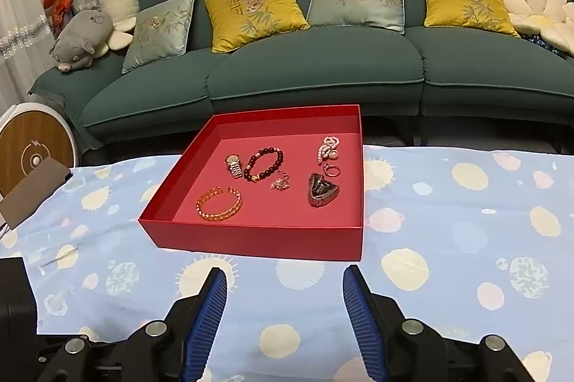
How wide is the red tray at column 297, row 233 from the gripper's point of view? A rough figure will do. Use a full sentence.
The width across the red tray at column 297, row 233 works out to 0.25 metres.
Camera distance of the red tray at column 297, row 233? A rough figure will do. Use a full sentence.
Seen from the camera, the red tray at column 297, row 233 lies at a depth of 0.25 metres.
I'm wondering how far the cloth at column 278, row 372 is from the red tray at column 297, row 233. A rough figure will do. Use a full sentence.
Between the red tray at column 297, row 233 and the cloth at column 278, row 372, the distance is 0.12 metres.
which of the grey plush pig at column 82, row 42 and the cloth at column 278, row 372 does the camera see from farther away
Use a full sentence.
In terms of distance to the camera, between the grey plush pig at column 82, row 42 and the cloth at column 278, row 372 the larger belongs to the grey plush pig.
